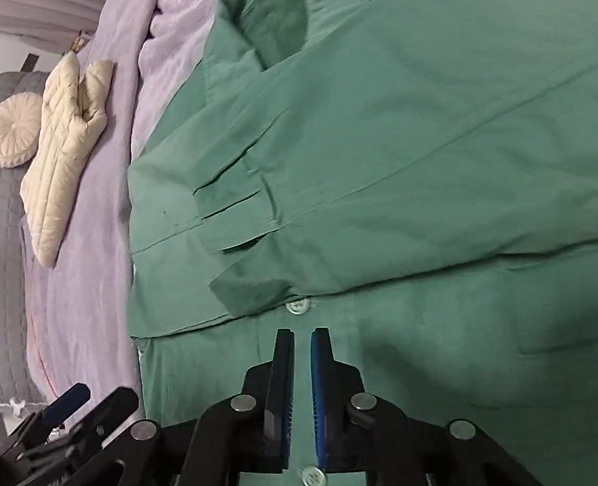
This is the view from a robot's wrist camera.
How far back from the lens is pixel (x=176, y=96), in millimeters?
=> 311
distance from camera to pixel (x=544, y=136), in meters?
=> 0.111
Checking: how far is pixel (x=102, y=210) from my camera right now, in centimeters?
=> 40.3
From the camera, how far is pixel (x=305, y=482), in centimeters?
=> 15.7
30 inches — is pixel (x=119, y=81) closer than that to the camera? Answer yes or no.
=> Yes.
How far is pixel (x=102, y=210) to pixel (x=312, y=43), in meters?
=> 0.365
